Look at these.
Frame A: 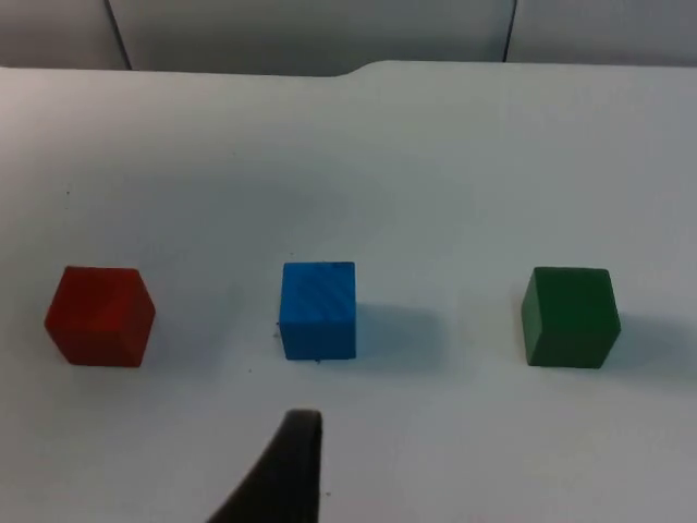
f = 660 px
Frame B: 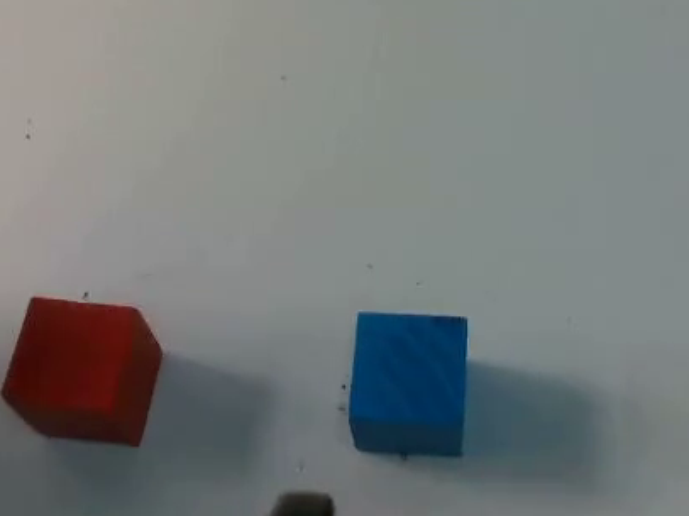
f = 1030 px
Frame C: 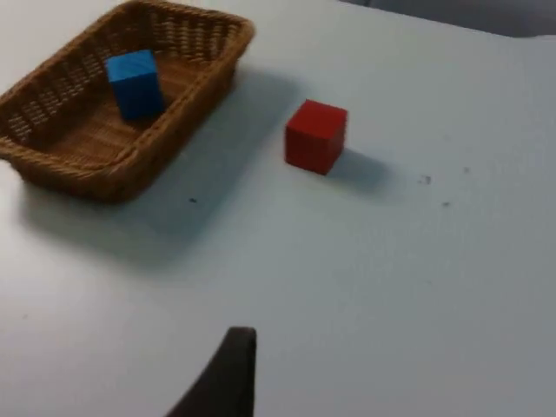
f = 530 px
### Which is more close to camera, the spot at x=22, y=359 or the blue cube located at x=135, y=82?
The spot at x=22, y=359

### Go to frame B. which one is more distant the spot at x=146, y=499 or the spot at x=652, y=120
The spot at x=652, y=120

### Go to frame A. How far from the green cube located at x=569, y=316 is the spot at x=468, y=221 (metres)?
Around 0.142 m

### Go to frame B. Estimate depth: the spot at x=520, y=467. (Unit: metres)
Around 0.467 m

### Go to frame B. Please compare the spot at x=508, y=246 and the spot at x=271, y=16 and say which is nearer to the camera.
The spot at x=508, y=246

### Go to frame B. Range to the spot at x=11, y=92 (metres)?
Around 0.598 m

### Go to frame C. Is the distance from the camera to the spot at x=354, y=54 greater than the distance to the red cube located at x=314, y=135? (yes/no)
Yes

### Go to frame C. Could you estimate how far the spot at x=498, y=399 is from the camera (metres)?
Around 0.390 m

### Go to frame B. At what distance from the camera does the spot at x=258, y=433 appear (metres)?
Around 0.485 m

